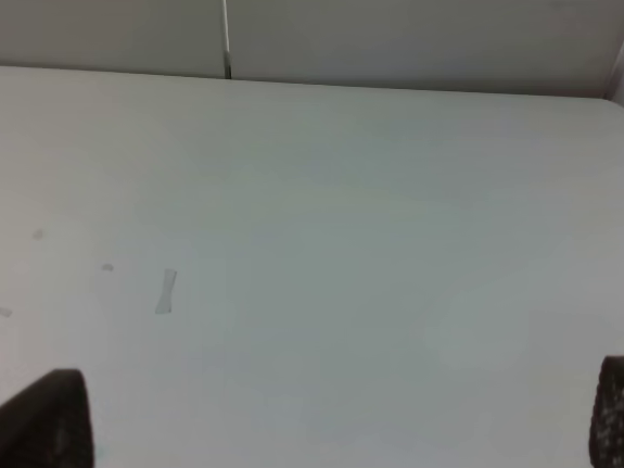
How far into the scene is pixel <372, 70>, counting from the camera? Answer in a sentence.

In this image, the depth of pixel <372, 70> is roughly 68.8 cm.

Estimate how far from the lens pixel <442, 71> is. Answer in a sentence.

From where the picture was taken, pixel <442, 71> is about 68.8 cm away.

How far does pixel <372, 70> sit from pixel <381, 387>? Answer in a sentence.

Measured in 3D, the distance from pixel <381, 387> to pixel <372, 70> is 37.3 cm.

How far away from the viewer does pixel <116, 433> sit? Answer in a sentence.

Pixel <116, 433> lies at roughly 40.1 cm from the camera.

